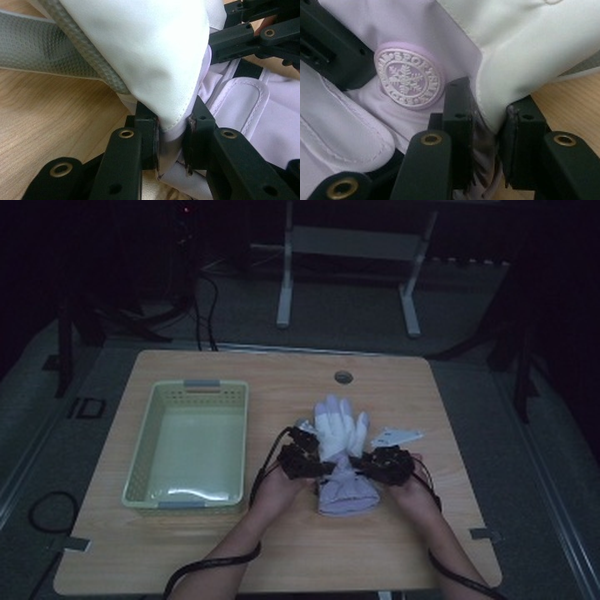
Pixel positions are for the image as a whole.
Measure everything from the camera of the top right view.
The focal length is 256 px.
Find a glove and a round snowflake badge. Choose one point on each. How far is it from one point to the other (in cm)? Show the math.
Glove: at (485, 106), depth: about 8.5 cm
Round snowflake badge: at (408, 76), depth: about 8.8 cm
Difference in the image plane: about 2.8 cm
Depth difference = 8.8 - 8.5 = 0.3 cm
Straight-line distance = sqrt(difference in the image plane^2 + depth difference^2) = sqrt(2.8^2 + 0.3^2) = 2.8 cm
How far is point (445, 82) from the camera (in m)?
0.090
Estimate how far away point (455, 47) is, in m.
0.081
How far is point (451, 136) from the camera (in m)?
0.070
